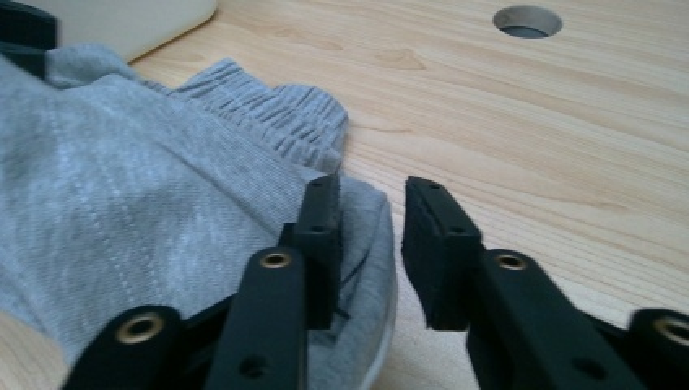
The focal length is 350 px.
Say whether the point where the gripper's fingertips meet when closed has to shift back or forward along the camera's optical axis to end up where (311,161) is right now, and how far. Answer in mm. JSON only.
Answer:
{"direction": "forward", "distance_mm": 65}

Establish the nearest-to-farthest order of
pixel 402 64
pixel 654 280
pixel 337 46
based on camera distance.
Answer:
pixel 654 280 → pixel 402 64 → pixel 337 46

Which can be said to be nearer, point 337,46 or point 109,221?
point 109,221

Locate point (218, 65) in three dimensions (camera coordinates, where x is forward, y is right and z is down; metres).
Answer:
(0.218, -0.078, -0.080)

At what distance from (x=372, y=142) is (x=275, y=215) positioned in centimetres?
11.0

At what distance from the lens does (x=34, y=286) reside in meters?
0.09

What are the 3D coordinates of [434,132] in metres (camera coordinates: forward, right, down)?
(0.210, 0.054, -0.037)

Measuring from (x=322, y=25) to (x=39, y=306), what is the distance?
27.5 centimetres

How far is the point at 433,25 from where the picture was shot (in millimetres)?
280

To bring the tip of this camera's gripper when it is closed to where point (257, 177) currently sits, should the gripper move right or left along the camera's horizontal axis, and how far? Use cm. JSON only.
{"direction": "left", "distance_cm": 3.9}

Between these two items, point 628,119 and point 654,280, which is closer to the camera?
point 654,280

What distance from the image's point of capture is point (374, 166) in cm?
19.8

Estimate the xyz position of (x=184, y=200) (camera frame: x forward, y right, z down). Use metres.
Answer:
(0.115, -0.052, 0.002)

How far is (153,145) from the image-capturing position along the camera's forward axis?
117 mm

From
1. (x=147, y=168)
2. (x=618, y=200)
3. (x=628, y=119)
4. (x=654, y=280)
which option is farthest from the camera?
(x=628, y=119)

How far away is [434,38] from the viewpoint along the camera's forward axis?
0.884 feet

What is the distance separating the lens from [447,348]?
139mm

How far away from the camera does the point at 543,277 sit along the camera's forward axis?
6.7 centimetres

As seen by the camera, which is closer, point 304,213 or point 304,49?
point 304,213

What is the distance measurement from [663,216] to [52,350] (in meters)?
0.28

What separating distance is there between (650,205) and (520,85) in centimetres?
10.2

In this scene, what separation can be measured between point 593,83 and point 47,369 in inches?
12.85

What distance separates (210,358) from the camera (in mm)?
60

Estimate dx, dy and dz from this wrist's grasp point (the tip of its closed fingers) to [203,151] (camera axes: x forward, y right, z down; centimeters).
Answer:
(0.8, -5.7, -2.1)

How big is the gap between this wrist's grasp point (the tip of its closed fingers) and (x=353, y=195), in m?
0.02

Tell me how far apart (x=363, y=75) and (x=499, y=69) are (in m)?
0.09

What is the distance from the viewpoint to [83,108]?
0.11m
